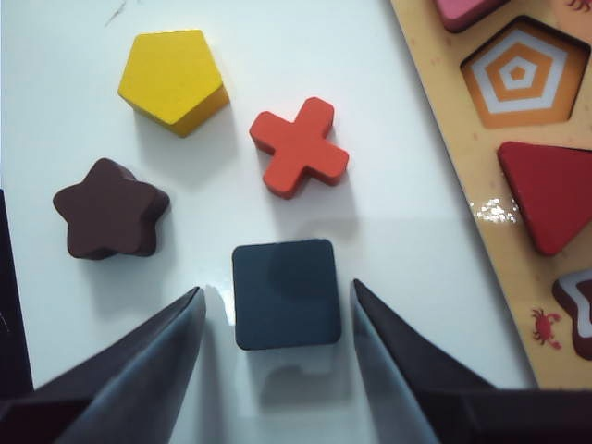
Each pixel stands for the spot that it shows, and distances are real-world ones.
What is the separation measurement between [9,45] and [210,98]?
8.1cm

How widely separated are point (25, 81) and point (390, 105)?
0.125 m

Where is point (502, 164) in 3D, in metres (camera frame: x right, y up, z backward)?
(0.056, 0.016, -0.117)

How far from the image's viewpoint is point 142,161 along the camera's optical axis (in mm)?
139

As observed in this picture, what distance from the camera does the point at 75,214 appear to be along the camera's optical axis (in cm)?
12.2

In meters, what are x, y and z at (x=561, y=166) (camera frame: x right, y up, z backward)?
(0.067, 0.014, -0.108)

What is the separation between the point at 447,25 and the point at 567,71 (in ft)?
0.116

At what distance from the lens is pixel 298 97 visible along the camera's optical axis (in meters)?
0.137

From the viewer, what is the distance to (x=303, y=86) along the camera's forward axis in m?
0.137

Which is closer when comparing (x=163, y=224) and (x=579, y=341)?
(x=579, y=341)

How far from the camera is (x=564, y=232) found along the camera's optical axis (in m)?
0.109

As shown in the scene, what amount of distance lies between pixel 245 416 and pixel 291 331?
0.037 m

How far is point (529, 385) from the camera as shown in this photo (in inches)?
4.82

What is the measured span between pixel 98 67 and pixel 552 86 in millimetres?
142

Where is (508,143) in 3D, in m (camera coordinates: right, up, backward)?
(0.056, 0.021, -0.115)

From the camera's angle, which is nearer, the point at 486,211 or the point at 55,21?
the point at 486,211

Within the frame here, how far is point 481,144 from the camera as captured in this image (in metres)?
0.121

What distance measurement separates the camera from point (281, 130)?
122 mm

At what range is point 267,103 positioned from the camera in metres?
0.138

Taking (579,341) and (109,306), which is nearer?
(579,341)

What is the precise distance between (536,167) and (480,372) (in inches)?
2.35
